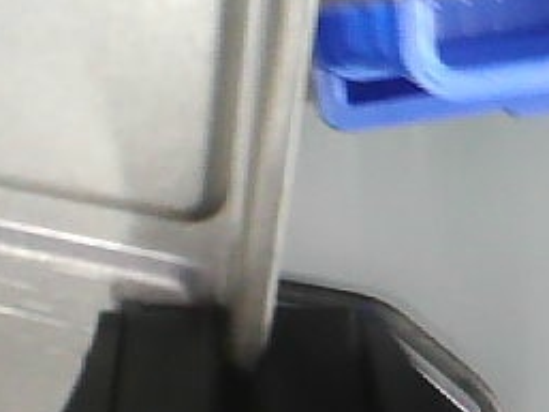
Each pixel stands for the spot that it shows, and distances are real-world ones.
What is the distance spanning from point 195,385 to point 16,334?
0.050 m

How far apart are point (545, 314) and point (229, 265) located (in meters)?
0.863

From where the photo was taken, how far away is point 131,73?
12.8cm

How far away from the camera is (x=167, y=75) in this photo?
12.7 cm

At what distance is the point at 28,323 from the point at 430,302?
85.5 cm

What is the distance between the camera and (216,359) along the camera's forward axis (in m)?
0.105

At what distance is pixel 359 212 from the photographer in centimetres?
105.4

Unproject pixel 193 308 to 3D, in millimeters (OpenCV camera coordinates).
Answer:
(-9, 11, 119)

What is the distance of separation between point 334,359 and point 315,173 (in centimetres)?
101.2

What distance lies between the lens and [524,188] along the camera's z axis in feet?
3.119

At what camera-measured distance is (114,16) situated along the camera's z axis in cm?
12.5

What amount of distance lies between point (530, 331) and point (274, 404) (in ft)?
2.933

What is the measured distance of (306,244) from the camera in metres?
1.122

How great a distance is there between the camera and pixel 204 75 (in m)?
0.127

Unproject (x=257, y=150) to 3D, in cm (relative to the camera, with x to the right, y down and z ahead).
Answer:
(-0.2, -0.7, 12.7)

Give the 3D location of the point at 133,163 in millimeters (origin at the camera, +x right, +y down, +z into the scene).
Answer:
(-17, -5, 131)

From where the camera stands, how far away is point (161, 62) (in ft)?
0.416
